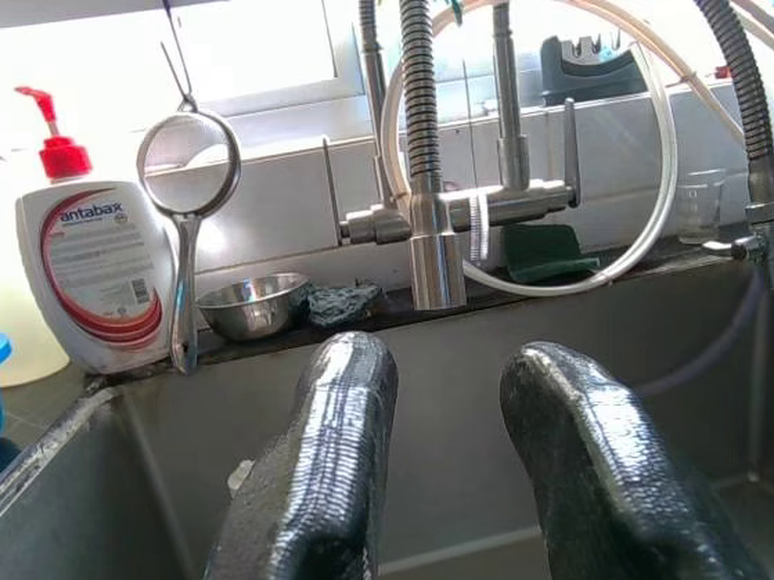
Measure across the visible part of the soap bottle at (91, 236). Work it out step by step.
Physical size ≈ 16.6 cm
Endpoints: (65, 136), (126, 369)
Apparent size = sqrt((126 - 65)^2 + (369 - 136)^2) = 241 px
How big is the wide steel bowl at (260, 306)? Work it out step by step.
Physical size ≈ 6.9 cm
Endpoints: (207, 320), (298, 297)
Apparent size = sqrt((298 - 207)^2 + (320 - 297)^2) = 94 px
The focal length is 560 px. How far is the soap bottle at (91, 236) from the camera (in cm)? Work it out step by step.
Distance from the camera = focal length * physical size / apparent size = 560 * 16.6 / 241 = 38.6 cm
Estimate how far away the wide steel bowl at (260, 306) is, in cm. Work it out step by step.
Distance from the camera = focal length * physical size / apparent size = 560 * 6.9 / 94 = 41.1 cm
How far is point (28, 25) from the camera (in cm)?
43.5
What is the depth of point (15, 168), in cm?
38.3
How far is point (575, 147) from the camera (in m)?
0.443
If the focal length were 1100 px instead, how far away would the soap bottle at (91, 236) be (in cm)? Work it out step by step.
Distance from the camera = focal length * physical size / apparent size = 1100 * 16.6 / 241 = 75.8 cm
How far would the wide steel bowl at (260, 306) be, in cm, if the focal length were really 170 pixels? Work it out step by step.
Distance from the camera = focal length * physical size / apparent size = 170 * 6.9 / 94 = 12.5 cm
